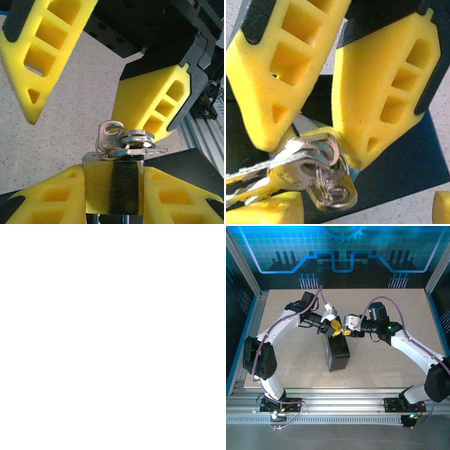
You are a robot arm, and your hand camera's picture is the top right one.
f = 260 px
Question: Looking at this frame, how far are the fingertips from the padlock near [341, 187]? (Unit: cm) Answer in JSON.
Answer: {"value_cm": 1.9}

